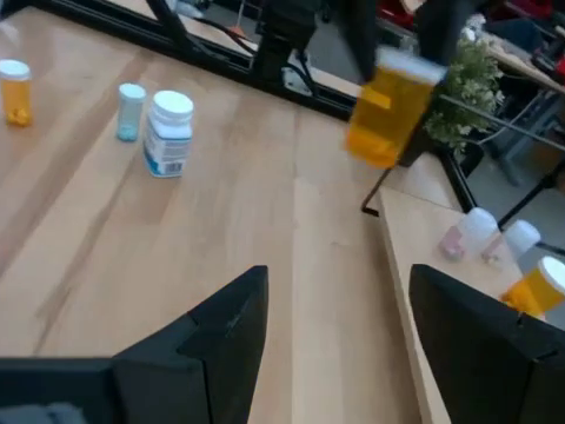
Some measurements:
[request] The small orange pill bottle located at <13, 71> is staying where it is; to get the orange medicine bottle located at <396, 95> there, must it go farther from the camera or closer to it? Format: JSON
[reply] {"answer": "farther"}
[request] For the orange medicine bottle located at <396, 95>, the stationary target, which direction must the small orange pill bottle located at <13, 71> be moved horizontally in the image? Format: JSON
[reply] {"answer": "right"}
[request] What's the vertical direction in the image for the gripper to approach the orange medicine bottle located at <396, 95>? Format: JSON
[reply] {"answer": "up"}
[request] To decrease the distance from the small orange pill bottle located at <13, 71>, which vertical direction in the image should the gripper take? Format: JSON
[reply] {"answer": "up"}
